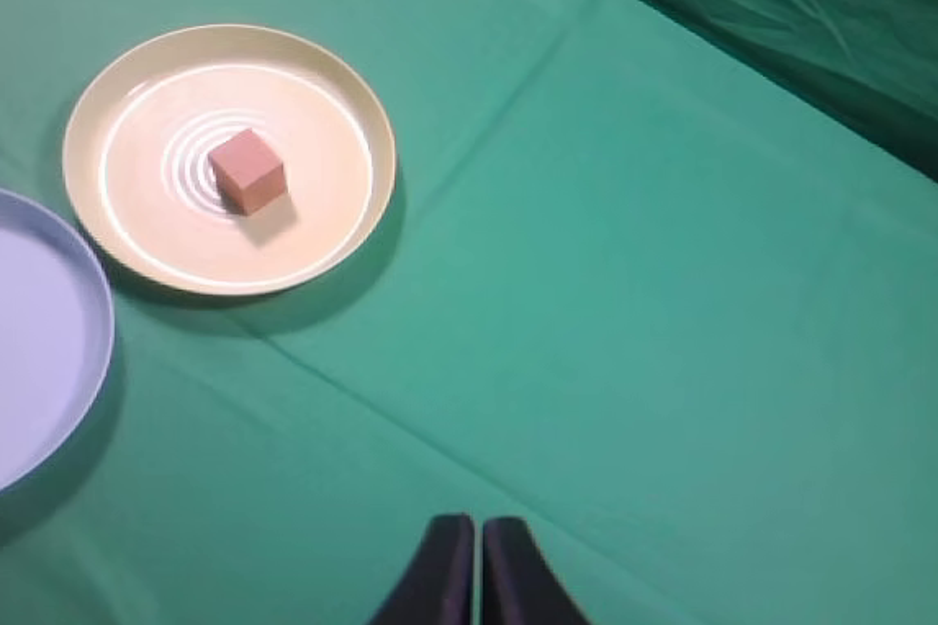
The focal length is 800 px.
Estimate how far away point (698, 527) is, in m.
0.443
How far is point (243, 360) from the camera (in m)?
0.450
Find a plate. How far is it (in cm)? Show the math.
Pixel: (144, 126)
Endpoints: (64, 159), (395, 159)
Size in pixels = 395 - 64 = 331 px
Actual size ≈ 18.8 cm
Depth = focal length · actual size / size in pixels = 800 · 18.8 / 331 = 45.4 cm
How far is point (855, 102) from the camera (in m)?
0.573
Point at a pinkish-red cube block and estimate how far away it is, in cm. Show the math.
Pixel: (248, 167)
Endpoints: (229, 141), (268, 201)
Size in pixels = √((268 - 229)² + (201 - 141)²) = 72 px
Actual size ≈ 4.0 cm
Depth = focal length · actual size / size in pixels = 800 · 4.0 / 72 = 44.4 cm
